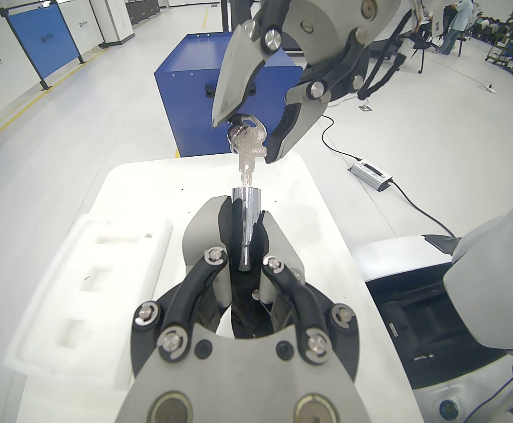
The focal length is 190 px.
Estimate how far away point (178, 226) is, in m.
0.45
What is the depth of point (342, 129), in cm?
187.5
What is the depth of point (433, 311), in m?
0.58
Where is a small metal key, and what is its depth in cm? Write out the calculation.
Position in the image: (246, 138)
Edges: (231, 150), (266, 150)
Size in the image = 266 - 231 = 35 px
Actual size ≈ 2.2 cm
Distance = focal length · actual size / size in the image = 190 · 2.2 / 35 = 11.9 cm
